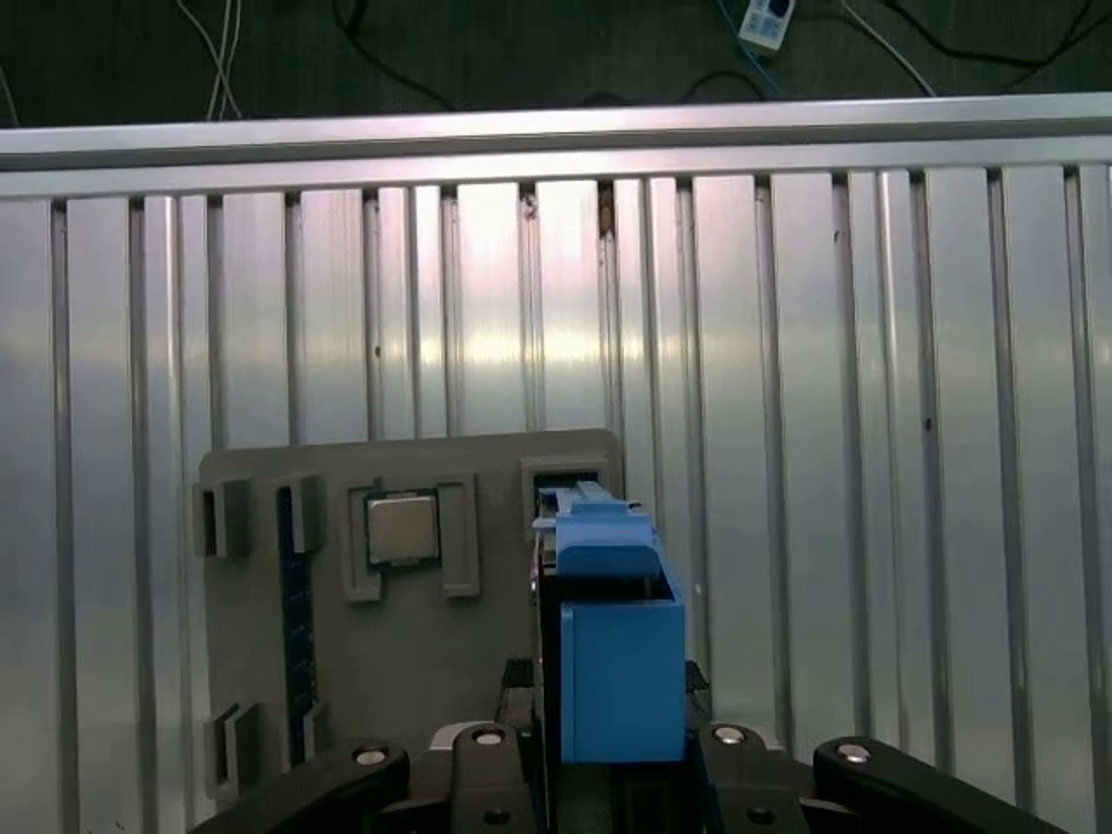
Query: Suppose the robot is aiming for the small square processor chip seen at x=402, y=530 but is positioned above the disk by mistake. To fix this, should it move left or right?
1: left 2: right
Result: 1
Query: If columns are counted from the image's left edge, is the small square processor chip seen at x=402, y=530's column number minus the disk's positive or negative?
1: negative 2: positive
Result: 1
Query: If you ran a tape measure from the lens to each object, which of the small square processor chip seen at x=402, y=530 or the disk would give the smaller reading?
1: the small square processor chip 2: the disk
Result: 2
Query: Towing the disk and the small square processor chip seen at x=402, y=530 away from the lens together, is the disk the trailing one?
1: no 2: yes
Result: 2
